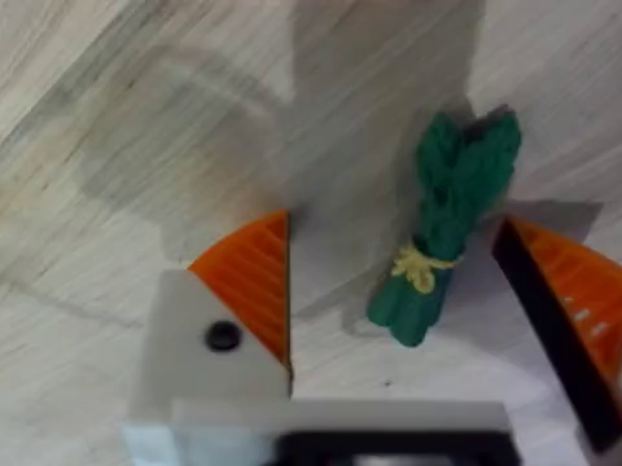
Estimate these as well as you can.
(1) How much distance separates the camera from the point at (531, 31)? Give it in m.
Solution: Roughly 0.14 m.
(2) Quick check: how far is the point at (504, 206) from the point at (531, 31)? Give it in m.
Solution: About 0.06 m apart.
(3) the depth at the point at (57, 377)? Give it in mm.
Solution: The point at (57, 377) sits about 209 mm away.
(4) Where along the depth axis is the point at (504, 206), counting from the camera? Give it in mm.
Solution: I'd estimate 174 mm.
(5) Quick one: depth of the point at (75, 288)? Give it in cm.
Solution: Roughly 18 cm from the viewpoint.
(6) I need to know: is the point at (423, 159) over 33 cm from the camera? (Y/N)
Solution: N
